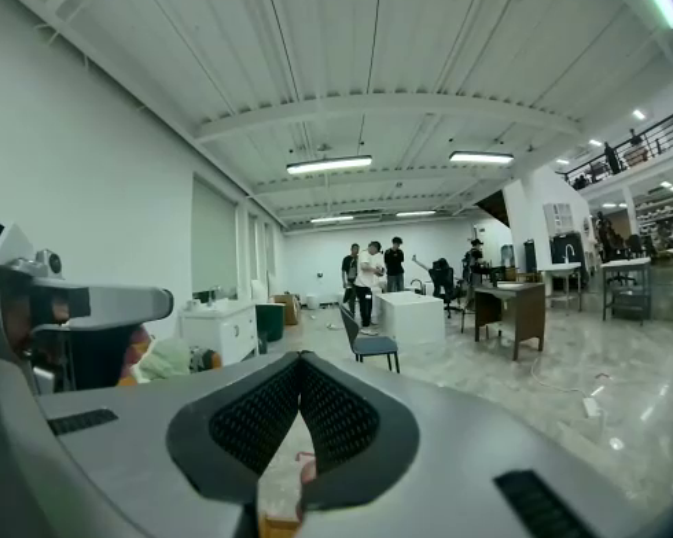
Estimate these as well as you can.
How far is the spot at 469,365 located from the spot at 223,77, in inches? Straight line: 145.7 inches.
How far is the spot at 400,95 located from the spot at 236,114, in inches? Straight line: 69.6 inches.
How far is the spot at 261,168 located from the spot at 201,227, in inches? Straight line: 55.6 inches.
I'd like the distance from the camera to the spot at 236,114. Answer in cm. Around 170.9 centimetres.
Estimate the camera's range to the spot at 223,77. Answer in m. Estimated at 1.217 metres.
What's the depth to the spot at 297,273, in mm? Looks like 4895 millimetres.
